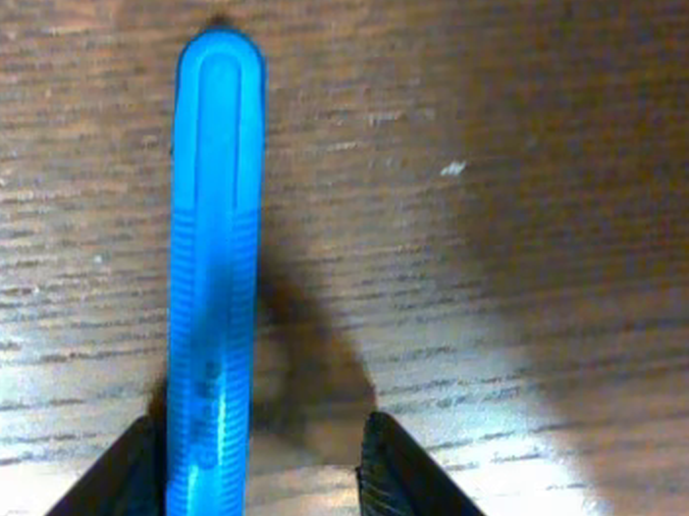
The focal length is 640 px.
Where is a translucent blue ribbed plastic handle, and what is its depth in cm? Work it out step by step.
Pixel: (218, 120)
Endpoints: (172, 300), (254, 304)
Apparent size = sqrt((254 - 172)^2 + (304 - 300)^2) = 82 px
Physical size ≈ 1.0 cm
Depth = focal length * physical size / apparent size = 640 * 1.0 / 82 = 7.8 cm
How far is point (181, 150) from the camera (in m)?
0.077
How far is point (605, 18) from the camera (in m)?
0.078
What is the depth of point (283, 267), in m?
0.088
